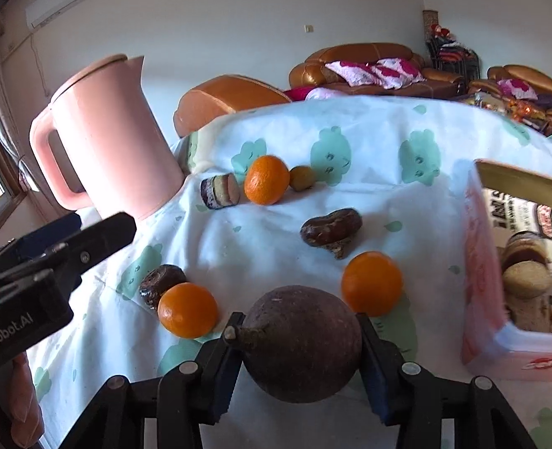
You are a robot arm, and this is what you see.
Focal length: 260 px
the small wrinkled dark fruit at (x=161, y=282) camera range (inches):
6.5
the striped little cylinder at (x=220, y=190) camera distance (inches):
9.6
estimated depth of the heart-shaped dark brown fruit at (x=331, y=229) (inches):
6.2
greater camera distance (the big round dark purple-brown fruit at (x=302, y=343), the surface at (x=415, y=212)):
surface at (x=415, y=212)
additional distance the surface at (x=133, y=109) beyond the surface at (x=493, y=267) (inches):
6.8
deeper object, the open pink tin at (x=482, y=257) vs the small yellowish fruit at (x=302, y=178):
small yellowish fruit
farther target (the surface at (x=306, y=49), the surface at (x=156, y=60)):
surface at (x=306, y=49)
